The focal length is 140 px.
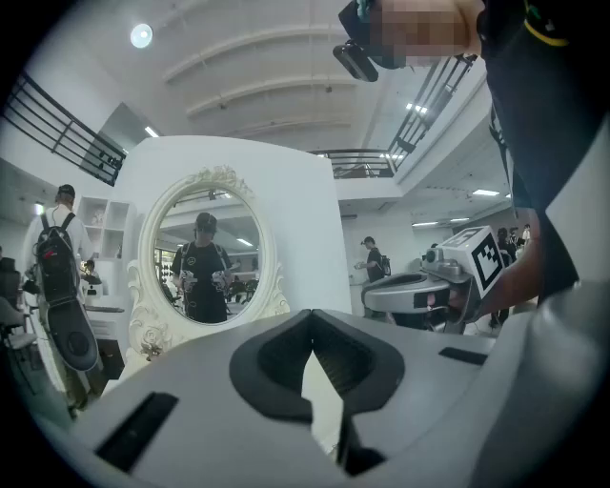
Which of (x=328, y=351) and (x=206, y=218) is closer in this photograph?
(x=328, y=351)

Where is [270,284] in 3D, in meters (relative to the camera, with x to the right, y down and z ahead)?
(-0.168, 0.205, 0.647)

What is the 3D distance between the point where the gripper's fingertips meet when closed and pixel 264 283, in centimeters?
58.6

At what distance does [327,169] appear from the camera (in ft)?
3.947

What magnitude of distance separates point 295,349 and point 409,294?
120 millimetres

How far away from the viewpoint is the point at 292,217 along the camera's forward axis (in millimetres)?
1034

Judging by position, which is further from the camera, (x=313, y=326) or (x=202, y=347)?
(x=313, y=326)

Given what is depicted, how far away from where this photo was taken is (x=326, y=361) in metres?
0.084

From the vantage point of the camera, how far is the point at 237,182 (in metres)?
0.612

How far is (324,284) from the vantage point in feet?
3.204

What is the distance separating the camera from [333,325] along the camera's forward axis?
0.253 feet

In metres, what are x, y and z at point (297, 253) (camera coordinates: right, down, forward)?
(-0.057, 0.084, 0.985)

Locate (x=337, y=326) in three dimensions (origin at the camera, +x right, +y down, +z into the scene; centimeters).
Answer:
(1.8, 5.0, 7.5)

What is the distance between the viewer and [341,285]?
1.001 metres

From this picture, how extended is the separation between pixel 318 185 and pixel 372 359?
1210 millimetres

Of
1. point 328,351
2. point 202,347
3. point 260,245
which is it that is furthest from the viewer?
point 260,245

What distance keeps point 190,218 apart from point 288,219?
63.3cm

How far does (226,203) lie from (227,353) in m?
0.699

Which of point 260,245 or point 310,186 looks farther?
point 310,186

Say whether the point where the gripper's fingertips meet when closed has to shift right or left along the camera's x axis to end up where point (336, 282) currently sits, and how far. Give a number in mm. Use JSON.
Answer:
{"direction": "right", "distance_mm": 213}

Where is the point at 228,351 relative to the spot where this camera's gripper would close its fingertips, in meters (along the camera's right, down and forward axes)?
(-0.044, -0.002, -0.057)

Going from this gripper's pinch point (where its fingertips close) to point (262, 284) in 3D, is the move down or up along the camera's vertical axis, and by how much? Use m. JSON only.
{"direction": "down", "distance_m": 0.151}

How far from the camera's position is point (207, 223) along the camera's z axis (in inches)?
22.15

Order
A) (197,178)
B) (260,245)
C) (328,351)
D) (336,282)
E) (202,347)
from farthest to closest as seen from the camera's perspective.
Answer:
1. (336,282)
2. (260,245)
3. (197,178)
4. (328,351)
5. (202,347)

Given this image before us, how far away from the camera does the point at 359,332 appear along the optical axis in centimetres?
6.7

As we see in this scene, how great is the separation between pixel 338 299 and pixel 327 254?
33.4cm

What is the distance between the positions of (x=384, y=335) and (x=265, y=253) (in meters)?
0.674
